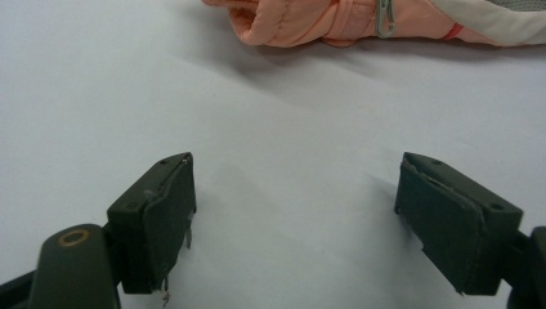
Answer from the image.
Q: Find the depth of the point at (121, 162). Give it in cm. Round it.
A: 12 cm
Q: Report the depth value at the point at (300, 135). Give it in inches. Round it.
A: 5 in
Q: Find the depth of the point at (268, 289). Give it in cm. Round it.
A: 10 cm
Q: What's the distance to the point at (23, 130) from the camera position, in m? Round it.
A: 0.13 m
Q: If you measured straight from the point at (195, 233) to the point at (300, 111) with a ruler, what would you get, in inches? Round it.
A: 3 in
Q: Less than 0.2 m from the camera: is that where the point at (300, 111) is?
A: yes
